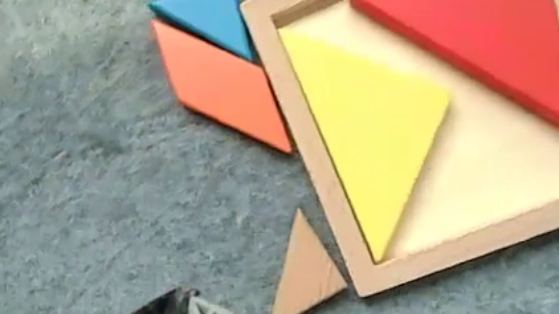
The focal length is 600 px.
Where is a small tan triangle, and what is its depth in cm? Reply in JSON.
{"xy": [311, 278], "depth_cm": 22.0}
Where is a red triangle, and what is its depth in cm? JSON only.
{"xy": [485, 15], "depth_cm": 21.2}
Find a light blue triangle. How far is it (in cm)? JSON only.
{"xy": [205, 11], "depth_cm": 22.7}
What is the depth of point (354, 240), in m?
0.22
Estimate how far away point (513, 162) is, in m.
0.22
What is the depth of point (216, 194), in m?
0.23
